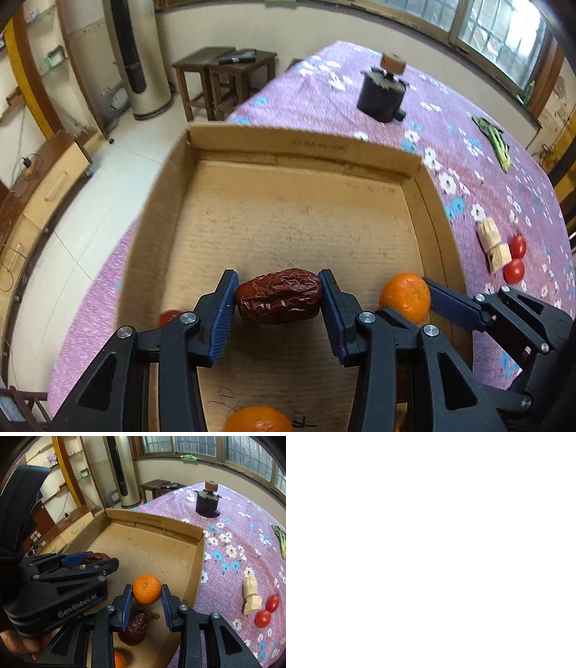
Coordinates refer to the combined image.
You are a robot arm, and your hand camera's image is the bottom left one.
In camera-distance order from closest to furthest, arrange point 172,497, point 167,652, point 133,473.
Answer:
1. point 167,652
2. point 172,497
3. point 133,473

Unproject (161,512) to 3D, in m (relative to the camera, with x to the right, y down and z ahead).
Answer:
(0.037, -0.111, 0.246)

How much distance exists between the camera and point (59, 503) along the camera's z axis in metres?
1.195

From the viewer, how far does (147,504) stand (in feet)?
0.933

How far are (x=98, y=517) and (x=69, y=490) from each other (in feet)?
5.887

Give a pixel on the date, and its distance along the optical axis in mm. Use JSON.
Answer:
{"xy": [97, 557], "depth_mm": 138}

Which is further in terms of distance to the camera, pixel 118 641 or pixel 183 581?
pixel 183 581

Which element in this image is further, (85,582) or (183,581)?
(183,581)

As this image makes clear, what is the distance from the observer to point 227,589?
130mm

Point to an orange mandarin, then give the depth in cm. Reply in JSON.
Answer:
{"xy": [146, 590], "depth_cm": 10.5}

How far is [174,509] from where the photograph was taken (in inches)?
9.65

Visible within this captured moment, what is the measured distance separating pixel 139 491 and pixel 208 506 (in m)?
1.946

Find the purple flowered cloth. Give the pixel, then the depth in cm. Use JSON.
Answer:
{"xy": [237, 536], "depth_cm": 17.5}

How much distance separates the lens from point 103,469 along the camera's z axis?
50.92 inches

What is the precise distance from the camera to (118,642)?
0.348 feet

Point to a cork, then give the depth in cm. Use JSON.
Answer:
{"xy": [211, 486], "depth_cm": 17.9}

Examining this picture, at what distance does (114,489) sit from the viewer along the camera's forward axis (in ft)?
5.510

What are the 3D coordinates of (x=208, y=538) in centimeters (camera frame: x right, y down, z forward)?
(12.5, -4.1, 19.1)

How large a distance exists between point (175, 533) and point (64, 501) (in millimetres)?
1945

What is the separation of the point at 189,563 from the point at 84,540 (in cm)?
19.3

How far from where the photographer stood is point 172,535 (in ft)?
0.625
